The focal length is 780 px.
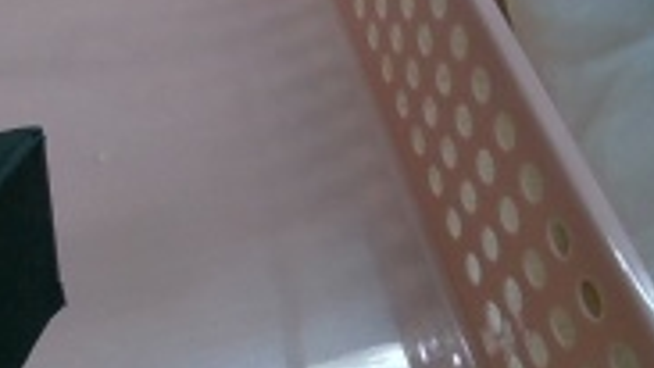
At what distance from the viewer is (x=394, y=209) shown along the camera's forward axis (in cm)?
25.6

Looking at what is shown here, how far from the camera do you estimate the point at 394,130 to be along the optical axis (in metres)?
0.263

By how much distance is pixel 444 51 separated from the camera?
21.6cm

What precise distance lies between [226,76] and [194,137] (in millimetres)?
28

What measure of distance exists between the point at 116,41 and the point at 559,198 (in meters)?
0.179

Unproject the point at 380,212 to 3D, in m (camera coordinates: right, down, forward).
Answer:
(0.017, 0.009, 0.255)

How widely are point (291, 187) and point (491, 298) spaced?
76 mm

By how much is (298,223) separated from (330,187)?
17mm

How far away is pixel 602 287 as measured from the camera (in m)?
0.166

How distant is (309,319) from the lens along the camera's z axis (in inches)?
9.26

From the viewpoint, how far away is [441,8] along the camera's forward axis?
213 mm

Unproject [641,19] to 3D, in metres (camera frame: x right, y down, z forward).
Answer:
(0.090, -0.047, 0.219)

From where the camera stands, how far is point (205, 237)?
24.6cm

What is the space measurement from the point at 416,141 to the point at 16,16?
15.8 cm

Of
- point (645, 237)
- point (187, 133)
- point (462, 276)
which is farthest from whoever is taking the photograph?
point (187, 133)

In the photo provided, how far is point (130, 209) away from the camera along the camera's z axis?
0.249m

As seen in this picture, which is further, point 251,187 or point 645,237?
point 251,187

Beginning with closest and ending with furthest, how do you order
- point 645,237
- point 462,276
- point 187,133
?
1. point 645,237
2. point 462,276
3. point 187,133

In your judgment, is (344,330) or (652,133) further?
(344,330)

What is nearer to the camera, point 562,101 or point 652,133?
point 652,133

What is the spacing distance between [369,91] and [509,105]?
0.098m

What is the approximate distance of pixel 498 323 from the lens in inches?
8.47

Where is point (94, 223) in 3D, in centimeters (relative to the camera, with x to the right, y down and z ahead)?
(-7.3, 1.2, 24.6)
